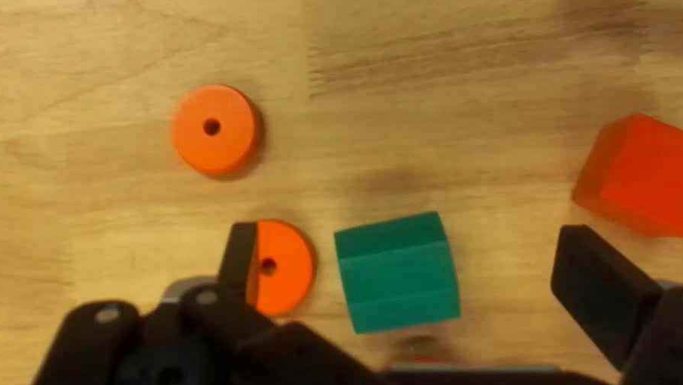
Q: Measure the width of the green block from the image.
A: 3.8 centimeters.
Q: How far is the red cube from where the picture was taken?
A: 18.6 centimeters.
